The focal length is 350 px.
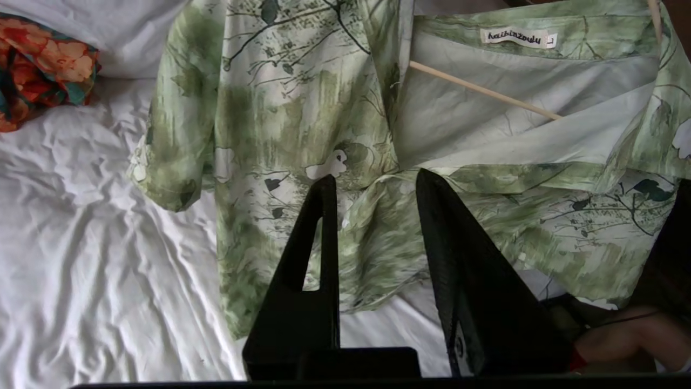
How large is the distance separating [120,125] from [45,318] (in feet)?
1.380

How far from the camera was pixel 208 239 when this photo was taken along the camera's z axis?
68.6cm

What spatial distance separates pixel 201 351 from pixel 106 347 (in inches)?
5.38

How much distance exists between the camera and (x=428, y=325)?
0.749 metres

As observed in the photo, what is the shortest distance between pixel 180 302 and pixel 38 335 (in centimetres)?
19.0

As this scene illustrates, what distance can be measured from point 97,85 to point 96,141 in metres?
0.168

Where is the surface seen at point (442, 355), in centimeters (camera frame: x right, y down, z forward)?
(20.3, 32.4, 71.8)

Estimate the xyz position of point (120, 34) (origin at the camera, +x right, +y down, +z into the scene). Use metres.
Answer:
(-0.493, -0.360, 0.756)

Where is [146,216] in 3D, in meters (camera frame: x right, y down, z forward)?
(-0.381, 0.034, 0.664)

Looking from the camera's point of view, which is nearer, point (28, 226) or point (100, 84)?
point (28, 226)

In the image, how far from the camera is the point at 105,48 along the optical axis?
75.2 cm

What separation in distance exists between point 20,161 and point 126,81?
0.961ft

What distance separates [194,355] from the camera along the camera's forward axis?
567 mm

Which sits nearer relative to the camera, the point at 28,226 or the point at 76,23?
the point at 28,226

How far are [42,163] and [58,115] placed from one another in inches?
4.94

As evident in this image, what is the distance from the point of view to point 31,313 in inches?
20.27

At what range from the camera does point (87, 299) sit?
0.552m

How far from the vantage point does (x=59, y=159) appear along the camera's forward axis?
66.6 centimetres

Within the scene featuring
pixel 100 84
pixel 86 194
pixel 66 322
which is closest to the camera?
pixel 66 322

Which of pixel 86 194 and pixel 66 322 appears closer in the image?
pixel 66 322

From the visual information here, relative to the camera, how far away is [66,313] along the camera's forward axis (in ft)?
1.742

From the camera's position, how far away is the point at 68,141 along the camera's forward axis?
691 mm

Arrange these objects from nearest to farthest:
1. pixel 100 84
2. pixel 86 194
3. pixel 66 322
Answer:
pixel 66 322, pixel 86 194, pixel 100 84
